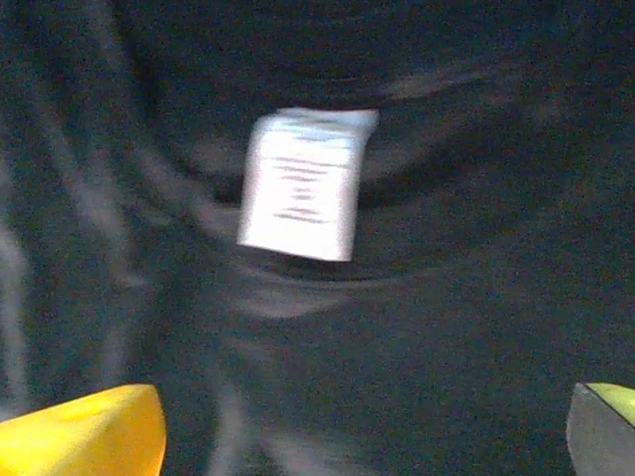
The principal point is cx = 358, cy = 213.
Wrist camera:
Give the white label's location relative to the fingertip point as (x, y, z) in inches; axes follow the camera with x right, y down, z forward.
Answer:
(-0.7, -1.6, 2.7)
